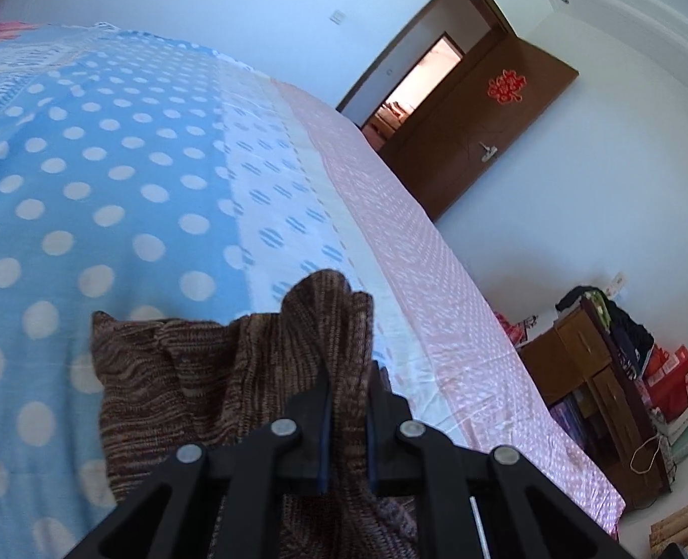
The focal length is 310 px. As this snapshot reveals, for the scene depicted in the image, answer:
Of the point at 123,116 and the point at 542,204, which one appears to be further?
the point at 542,204

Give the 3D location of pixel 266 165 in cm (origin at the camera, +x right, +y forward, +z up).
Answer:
(-11.9, 44.1, 17.6)

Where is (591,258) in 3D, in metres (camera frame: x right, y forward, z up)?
(1.551, 1.461, 0.148)

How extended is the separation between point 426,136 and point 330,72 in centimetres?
102.2

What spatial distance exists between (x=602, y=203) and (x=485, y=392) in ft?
6.14

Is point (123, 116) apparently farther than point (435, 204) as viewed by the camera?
No

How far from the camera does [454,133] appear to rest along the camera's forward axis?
2173mm

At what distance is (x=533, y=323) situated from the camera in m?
1.65

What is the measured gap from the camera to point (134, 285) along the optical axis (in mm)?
196

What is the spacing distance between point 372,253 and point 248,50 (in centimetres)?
180.2

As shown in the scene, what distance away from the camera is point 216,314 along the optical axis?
22.8 centimetres

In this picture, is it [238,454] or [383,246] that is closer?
[238,454]

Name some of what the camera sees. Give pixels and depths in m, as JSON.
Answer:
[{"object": "polka-dot bedspread", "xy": [106, 190], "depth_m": 0.226}]

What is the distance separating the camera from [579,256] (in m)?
1.52

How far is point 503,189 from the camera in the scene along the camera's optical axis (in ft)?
6.33

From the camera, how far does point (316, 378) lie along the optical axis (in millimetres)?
96

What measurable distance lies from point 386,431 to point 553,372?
148.5cm

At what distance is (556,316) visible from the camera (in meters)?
1.55
